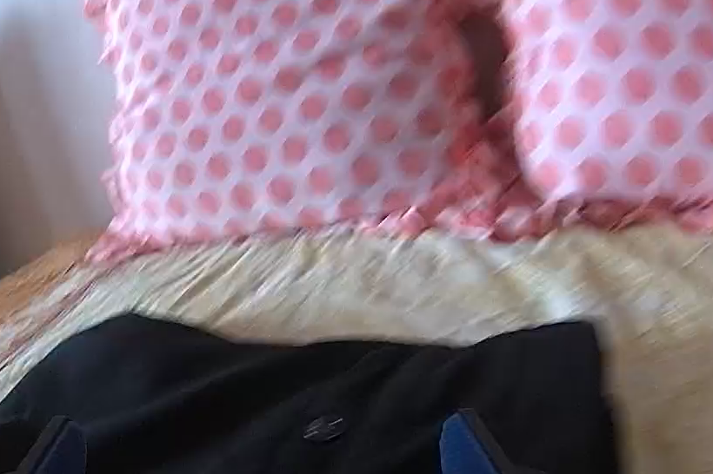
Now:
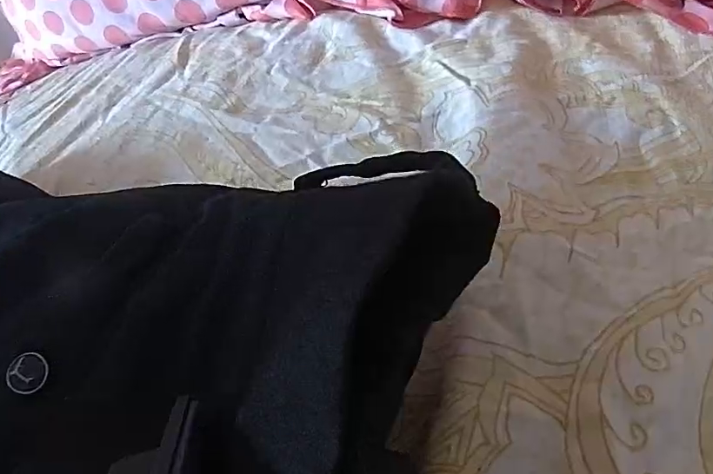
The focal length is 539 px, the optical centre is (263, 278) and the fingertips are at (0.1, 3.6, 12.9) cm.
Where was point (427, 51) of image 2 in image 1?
[519, 261]
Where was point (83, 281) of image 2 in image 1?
[345, 381]
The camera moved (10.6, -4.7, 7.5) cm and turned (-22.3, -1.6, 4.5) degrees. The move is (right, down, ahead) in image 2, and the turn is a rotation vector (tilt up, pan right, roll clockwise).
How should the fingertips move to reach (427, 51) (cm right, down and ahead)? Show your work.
In image 1: (519, 261)
Lens distortion: too large to triangulate
Estimated depth: about 24.9 cm
Right of the camera: about 8.4 cm
Down from the camera: about -11.6 cm
From the fingertips = (right, down, depth) - fingertips = (8.4, -11.6, 24.9) - (0.1, 3.6, 12.9) = (8.3, -15.2, 12.0) cm
Between the fingers? no
